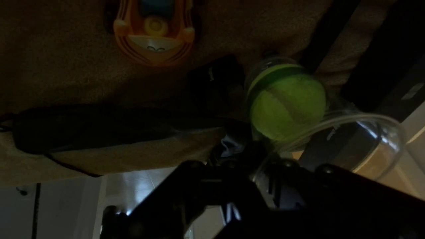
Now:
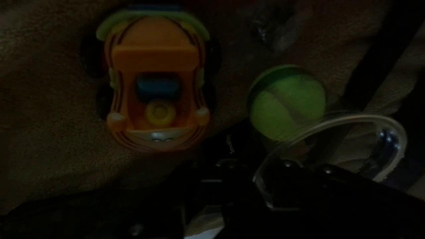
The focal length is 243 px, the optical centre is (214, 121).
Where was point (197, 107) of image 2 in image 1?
[185, 26]
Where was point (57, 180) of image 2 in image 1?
[62, 90]
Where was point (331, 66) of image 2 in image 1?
[300, 14]
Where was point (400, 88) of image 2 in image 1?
[358, 44]
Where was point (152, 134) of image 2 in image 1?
[148, 42]
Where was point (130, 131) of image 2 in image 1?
[131, 37]
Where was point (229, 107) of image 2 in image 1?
[213, 40]
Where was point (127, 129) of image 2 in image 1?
[129, 35]
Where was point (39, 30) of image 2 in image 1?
out of view
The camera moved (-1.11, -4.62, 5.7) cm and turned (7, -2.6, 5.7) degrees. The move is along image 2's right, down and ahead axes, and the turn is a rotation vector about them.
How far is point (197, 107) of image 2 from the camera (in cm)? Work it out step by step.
Match in image 1: (185, 26)
Lens distortion: small
With the camera's turn undone = (185, 26) rotated by (-7, 2.6, -5.7) degrees = (190, 62)
Parallax in y = 62 - 107 = -45 px
Pixels from centre = 62 - 121 = -59 px
Depth = (focal length × move down - pixels from centre × move ahead) / parallax = (243 × (-4.62) - (-59) × 5.7) / (-45) = (-1122.66 - (-336.3)) / (-45) = -786.36 / (-45) = 17.5 cm
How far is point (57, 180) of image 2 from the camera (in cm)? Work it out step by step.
Match in image 1: (62, 90)
Lens distortion: small
With the camera's turn undone = (62, 90) rotated by (-7, 2.6, -5.7) degrees = (77, 134)
Parallax in y = 134 - 180 = -46 px
Pixels from centre = 134 - 121 = 13 px
Depth = (focal length × move down - pixels from centre × move ahead) / parallax = (243 × (-4.62) - 13 × 5.7) / (-46) = (-1122.66 - 74.1) / (-46) = -1196.76 / (-46) = 26.0 cm
